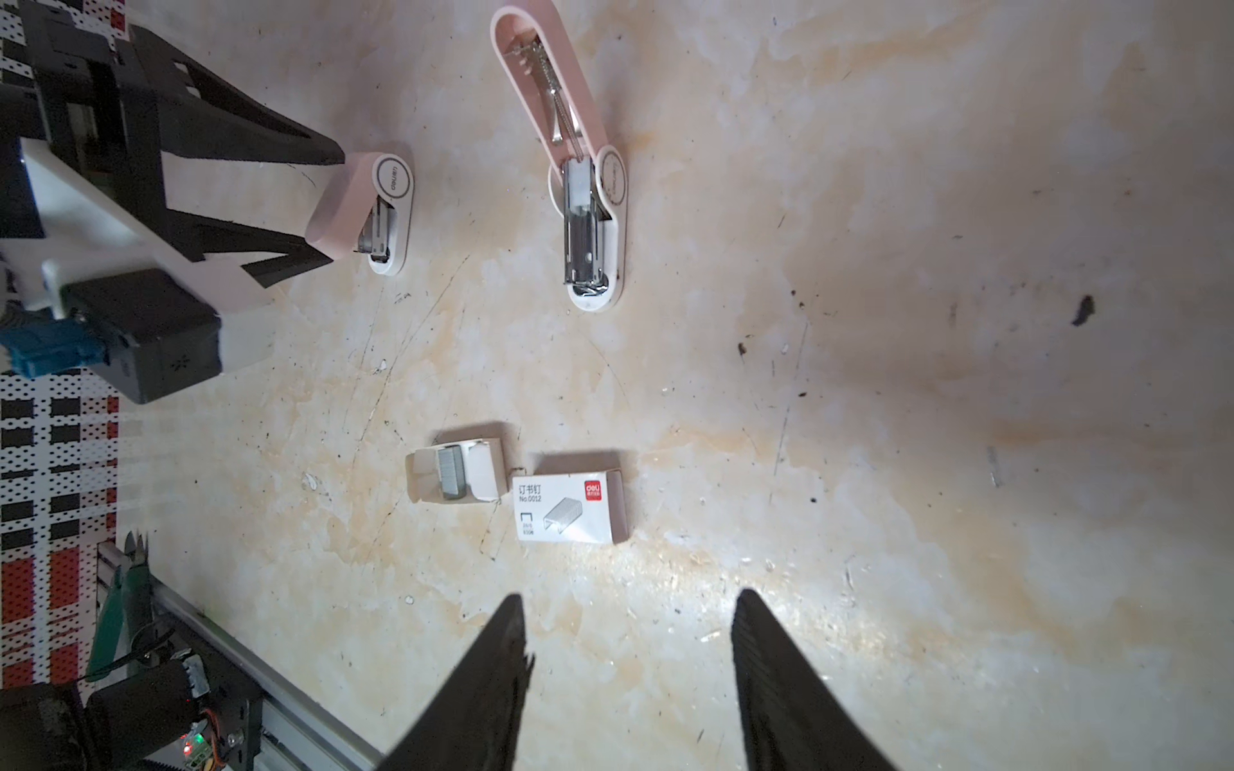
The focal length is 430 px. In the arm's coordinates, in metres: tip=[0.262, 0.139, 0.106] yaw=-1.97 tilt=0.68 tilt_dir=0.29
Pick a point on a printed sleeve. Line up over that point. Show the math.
Printed sleeve: pixel (571, 503)
Spot straight below the gripper: (728, 514)
Error right in the image ≈ -0.069 m
Error up in the image ≈ 0.000 m
Image right, in the arm's axes = (cos(yaw), sin(yaw)) = (cos(-1.97), sin(-1.97)) = (-0.389, -0.921)
Image up, in the arm's axes = (-sin(yaw), cos(yaw)) = (0.921, -0.389)
Move = error right × image right + error up × image up = -0.069 × (-0.389, -0.921) + 0.000 × (0.921, -0.389) = (0.027, 0.064) m
New position = tip + move = (0.262, 0.139) + (0.027, 0.064) = (0.289, 0.203) m
Length of the move = √(0.027² + 0.064²) = 0.069 m
Lined up before moving (within 0.02 m)? 0.069 ≥ 0.02, so no
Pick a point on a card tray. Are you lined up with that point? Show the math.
Card tray: pixel (484, 471)
Spot straight below the gripper: (728, 514)
Error right in the image ≈ -0.123 m
Error up in the image ≈ 0.010 m
Image right, in the arm's axes = (cos(yaw), sin(yaw)) = (cos(-1.97), sin(-1.97)) = (-0.389, -0.921)
Image up, in the arm's axes = (-sin(yaw), cos(yaw)) = (0.921, -0.389)
Move = error right × image right + error up × image up = -0.123 × (-0.389, -0.921) + 0.010 × (0.921, -0.389) = (0.057, 0.109) m
New position = tip + move = (0.262, 0.139) + (0.057, 0.109) = (0.319, 0.248) m
Length of the move = √(0.057² + 0.109²) = 0.123 m
Lined up (within 0.02 m)? 0.123 ≥ 0.02, so no
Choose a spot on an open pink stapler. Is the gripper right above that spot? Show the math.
Open pink stapler: pixel (587, 220)
Spot straight below the gripper: (728, 514)
Error right in the image ≈ -0.056 m
Error up in the image ≈ 0.120 m
Image right, in the arm's axes = (cos(yaw), sin(yaw)) = (cos(-1.97), sin(-1.97)) = (-0.389, -0.921)
Image up, in the arm's axes = (-sin(yaw), cos(yaw)) = (0.921, -0.389)
Move = error right × image right + error up × image up = -0.056 × (-0.389, -0.921) + 0.120 × (0.921, -0.389) = (0.132, 0.005) m
New position = tip + move = (0.262, 0.139) + (0.132, 0.005) = (0.394, 0.144) m
Length of the move = √(0.132² + 0.005²) = 0.132 m
Lined up (within 0.02 m)? 0.132 ≥ 0.02, so no
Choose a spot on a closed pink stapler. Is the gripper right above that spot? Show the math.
Closed pink stapler: pixel (354, 200)
Spot straight below the gripper: (728, 514)
Error right in the image ≈ -0.202 m
Error up in the image ≈ 0.151 m
Image right, in the arm's axes = (cos(yaw), sin(yaw)) = (cos(-1.97), sin(-1.97)) = (-0.389, -0.921)
Image up, in the arm's axes = (-sin(yaw), cos(yaw)) = (0.921, -0.389)
Move = error right × image right + error up × image up = -0.202 × (-0.389, -0.921) + 0.151 × (0.921, -0.389) = (0.218, 0.127) m
New position = tip + move = (0.262, 0.139) + (0.218, 0.127) = (0.480, 0.266) m
Length of the move = √(0.218² + 0.127²) = 0.252 m
Lined up (within 0.02 m)? 0.252 ≥ 0.02, so no
